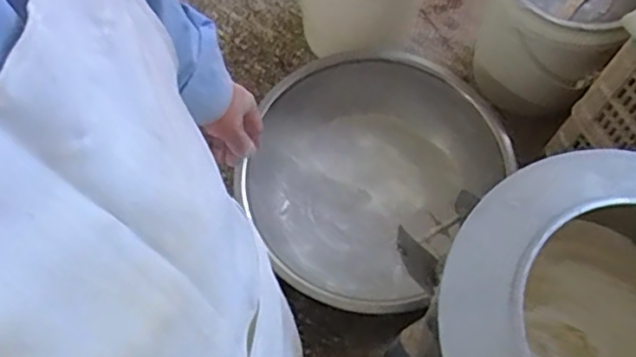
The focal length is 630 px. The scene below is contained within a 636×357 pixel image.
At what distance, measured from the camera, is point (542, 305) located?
76.7 cm

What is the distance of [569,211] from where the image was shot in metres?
0.599

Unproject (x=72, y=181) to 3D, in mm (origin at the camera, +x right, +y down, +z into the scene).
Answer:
(-78, 1, 200)

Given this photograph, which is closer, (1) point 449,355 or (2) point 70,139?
(2) point 70,139

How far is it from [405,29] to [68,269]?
143.6 cm

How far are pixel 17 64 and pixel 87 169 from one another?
0.044 metres

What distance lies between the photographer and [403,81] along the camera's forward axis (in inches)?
53.09

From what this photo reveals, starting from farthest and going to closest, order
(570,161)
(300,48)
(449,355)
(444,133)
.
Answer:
(300,48), (444,133), (570,161), (449,355)

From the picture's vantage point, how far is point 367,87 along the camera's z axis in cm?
139.3

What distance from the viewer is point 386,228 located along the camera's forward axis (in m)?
1.348

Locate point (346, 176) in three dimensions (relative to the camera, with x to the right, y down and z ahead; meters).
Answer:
(0.063, -0.005, 1.411)

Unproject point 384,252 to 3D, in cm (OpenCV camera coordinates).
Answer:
(13.9, 15.5, 132.7)

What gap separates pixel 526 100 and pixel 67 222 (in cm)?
131.8

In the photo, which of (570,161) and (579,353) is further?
(579,353)

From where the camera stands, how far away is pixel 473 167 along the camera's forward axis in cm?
133.7

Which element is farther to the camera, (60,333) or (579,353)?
(579,353)

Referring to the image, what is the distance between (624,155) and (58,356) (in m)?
0.603

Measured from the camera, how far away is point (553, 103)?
1.334m

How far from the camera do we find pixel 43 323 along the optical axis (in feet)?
0.658

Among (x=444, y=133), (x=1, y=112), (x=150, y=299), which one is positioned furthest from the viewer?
(x=444, y=133)

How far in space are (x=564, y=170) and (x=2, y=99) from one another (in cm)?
56.9

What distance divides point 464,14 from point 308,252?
0.695 meters

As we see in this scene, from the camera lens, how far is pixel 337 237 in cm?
135.3
